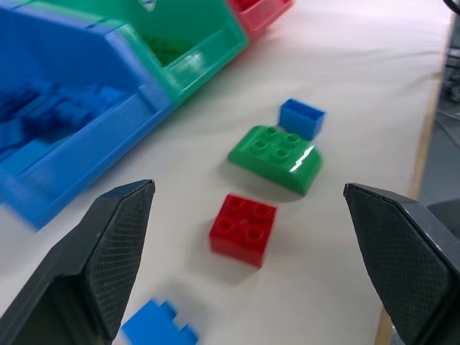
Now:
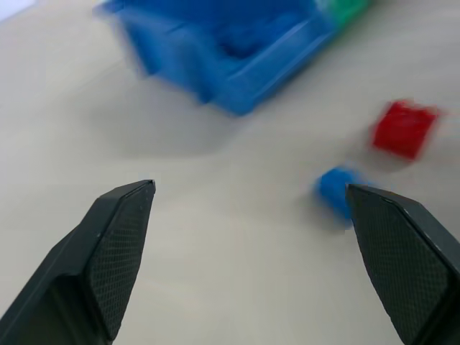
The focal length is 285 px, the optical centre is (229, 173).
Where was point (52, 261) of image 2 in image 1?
on the gripper
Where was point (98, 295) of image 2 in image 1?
on the gripper
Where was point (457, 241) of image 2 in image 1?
on the gripper
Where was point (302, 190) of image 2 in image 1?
hidden
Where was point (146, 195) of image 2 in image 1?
on the gripper
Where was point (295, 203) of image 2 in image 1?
hidden
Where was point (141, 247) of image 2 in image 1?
on the gripper
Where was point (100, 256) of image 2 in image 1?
on the gripper
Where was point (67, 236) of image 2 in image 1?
on the gripper
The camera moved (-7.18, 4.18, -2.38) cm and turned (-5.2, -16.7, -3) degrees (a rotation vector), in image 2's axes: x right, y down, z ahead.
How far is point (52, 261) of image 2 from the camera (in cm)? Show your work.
Same point in image 1: it moves with the camera, so can't triangulate
Depth by eye ~ 5.8 cm
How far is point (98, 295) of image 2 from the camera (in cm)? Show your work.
Same point in image 1: it moves with the camera, so can't triangulate
Depth by eye ~ 6.1 cm
